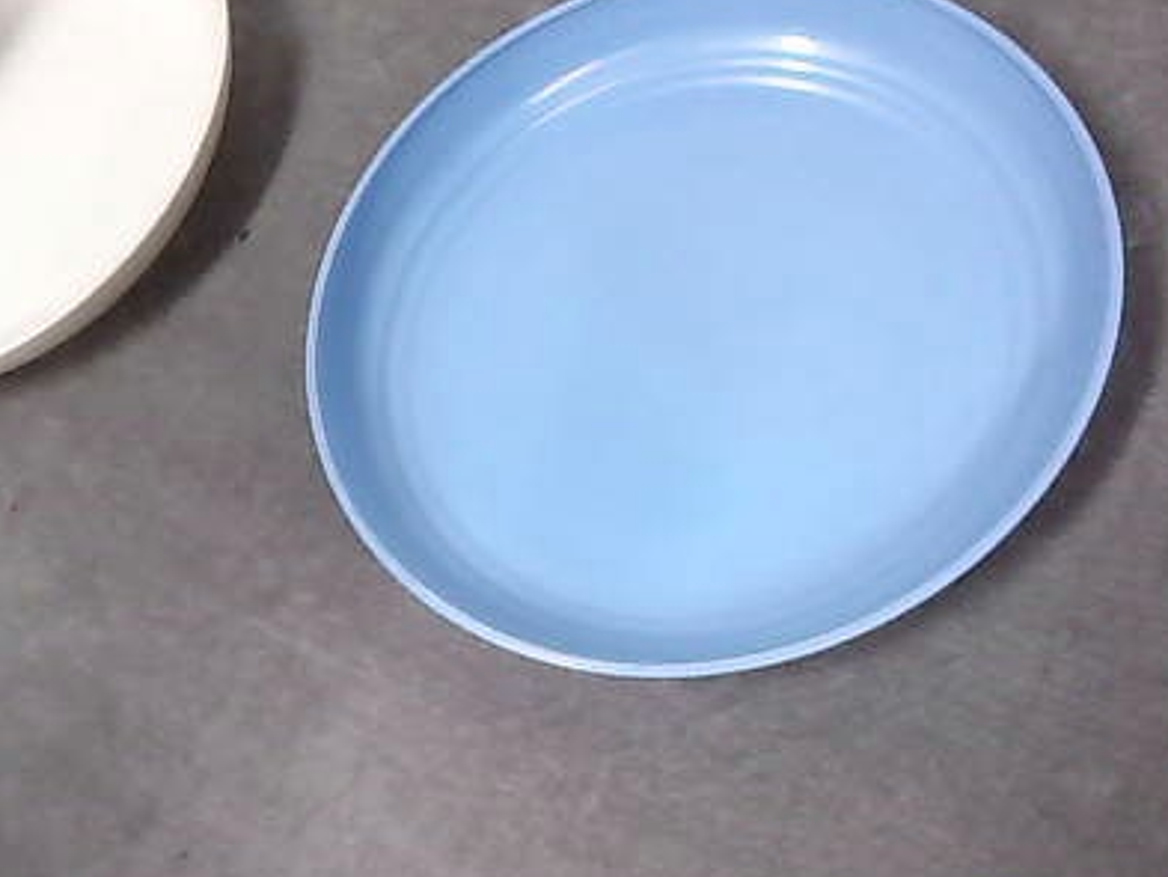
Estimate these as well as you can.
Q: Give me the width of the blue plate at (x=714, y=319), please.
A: approx. 19.7cm
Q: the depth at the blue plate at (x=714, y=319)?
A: approx. 35.4cm
